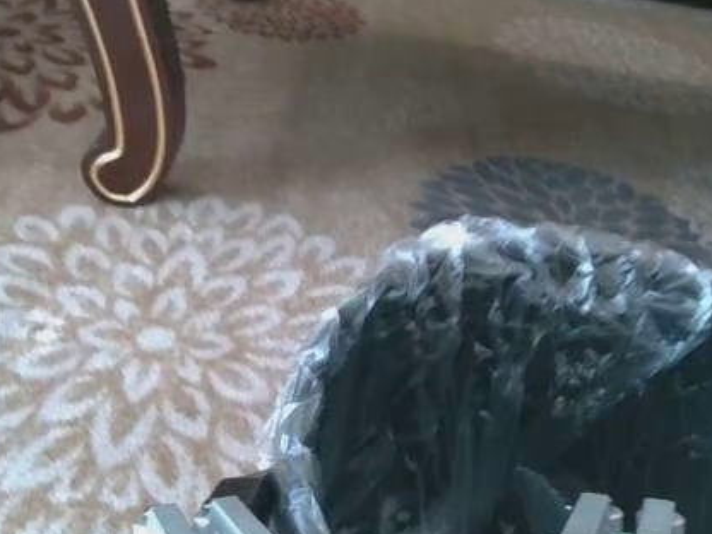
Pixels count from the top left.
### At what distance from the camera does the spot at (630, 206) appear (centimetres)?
86.6

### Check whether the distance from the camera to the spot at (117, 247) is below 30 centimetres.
no

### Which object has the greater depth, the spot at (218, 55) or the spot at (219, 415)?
spot at (218, 55)

